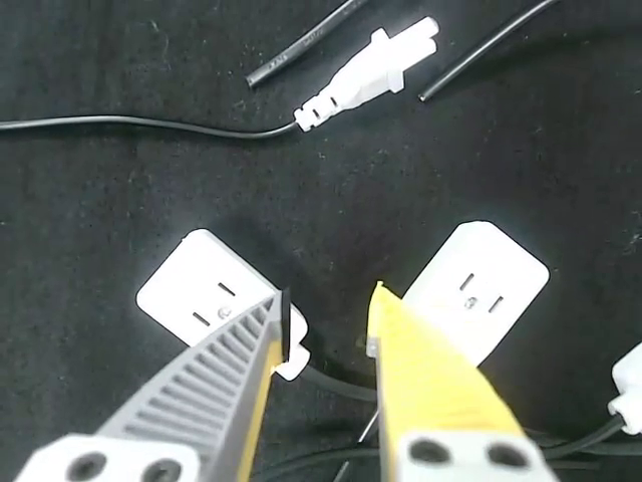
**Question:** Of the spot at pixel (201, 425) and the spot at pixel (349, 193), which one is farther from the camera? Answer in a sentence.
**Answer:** Of the spot at pixel (349, 193) and the spot at pixel (201, 425), the more distant from the viewpoint is the spot at pixel (349, 193).

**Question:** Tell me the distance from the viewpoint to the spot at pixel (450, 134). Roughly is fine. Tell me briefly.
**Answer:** The spot at pixel (450, 134) sits 0.16 m from the camera.

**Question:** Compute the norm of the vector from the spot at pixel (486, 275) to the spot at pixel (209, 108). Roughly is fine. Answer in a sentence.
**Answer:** The 3D distance between the spot at pixel (486, 275) and the spot at pixel (209, 108) comes to 0.11 m.

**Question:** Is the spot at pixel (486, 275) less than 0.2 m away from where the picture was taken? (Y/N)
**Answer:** Y

